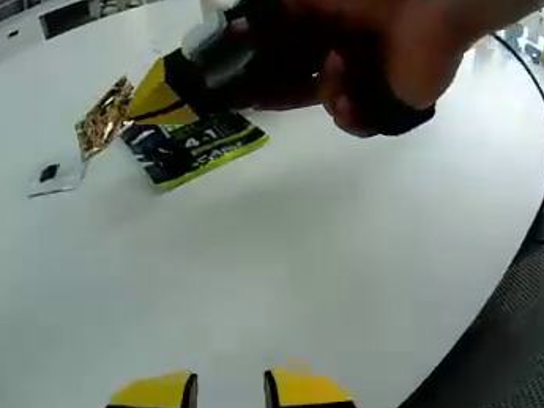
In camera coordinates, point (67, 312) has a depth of 188 millimetres.
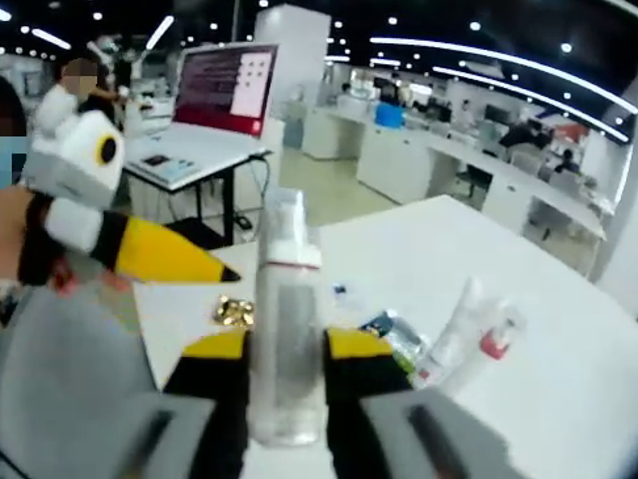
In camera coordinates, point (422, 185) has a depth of 2704 millimetres.
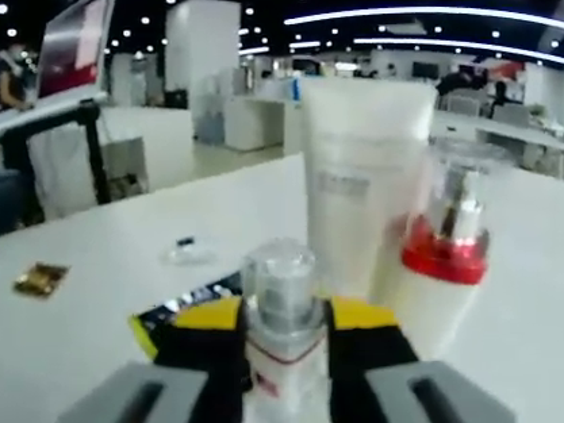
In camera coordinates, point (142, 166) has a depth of 1881 millimetres.
